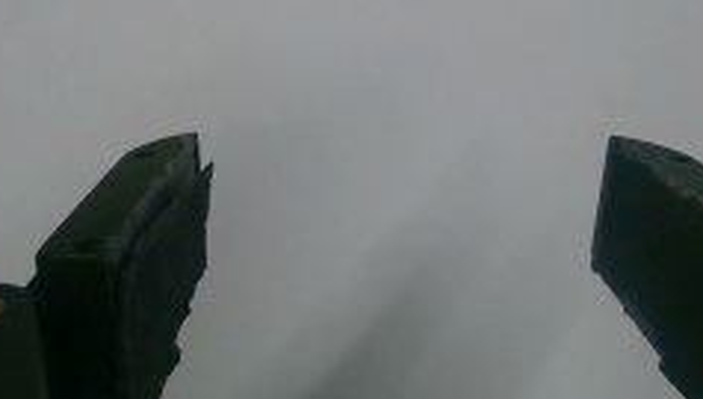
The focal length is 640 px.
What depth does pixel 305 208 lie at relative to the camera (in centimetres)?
17.9

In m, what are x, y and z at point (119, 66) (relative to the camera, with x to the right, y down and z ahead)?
(-0.072, -0.041, 0.195)

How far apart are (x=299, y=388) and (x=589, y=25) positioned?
0.159 meters

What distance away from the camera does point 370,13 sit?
216 mm

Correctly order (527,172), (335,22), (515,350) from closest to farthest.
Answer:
(515,350), (527,172), (335,22)

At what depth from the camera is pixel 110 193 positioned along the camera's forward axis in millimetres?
80

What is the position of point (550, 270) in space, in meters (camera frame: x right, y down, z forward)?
(0.054, 0.019, 0.178)

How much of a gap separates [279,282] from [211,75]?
0.232 feet

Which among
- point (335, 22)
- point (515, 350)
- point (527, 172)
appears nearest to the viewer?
point (515, 350)

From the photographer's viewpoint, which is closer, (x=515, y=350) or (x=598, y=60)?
(x=515, y=350)

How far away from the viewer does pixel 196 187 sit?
9.4 cm

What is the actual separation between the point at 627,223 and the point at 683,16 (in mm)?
178

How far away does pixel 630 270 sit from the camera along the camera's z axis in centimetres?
9.2

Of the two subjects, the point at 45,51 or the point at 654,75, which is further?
the point at 654,75

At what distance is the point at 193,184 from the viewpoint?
0.093 meters

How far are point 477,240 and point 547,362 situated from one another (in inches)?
1.40

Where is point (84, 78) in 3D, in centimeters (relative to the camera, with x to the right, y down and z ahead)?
(-8.1, -3.7, 19.1)

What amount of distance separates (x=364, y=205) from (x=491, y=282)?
4.0 centimetres

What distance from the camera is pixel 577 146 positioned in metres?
0.199

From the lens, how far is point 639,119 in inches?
8.13

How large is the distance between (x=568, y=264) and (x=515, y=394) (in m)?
0.040

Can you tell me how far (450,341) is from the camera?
0.166 metres
